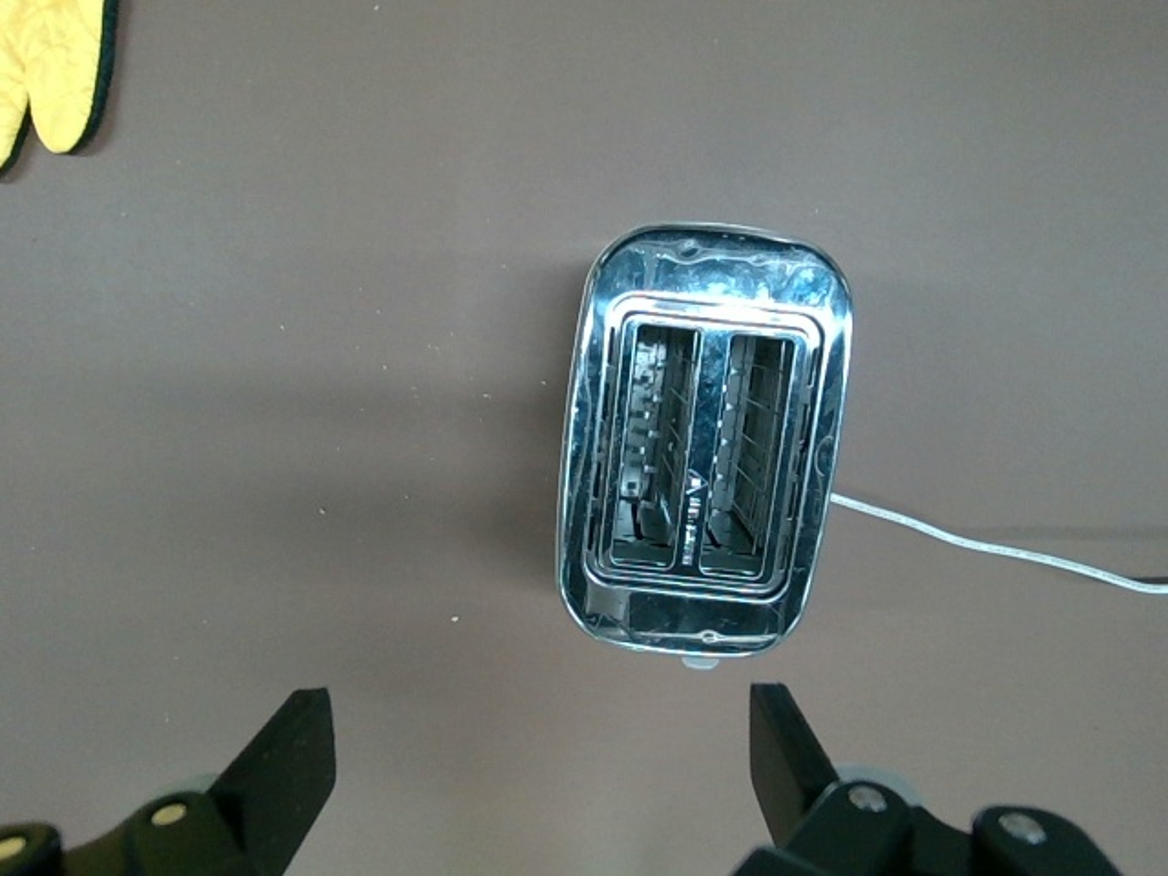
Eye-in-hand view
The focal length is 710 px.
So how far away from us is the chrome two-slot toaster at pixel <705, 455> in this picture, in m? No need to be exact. 0.40
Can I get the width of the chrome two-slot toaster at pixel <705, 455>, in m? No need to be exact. 0.15
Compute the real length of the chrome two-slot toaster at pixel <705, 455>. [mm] 248
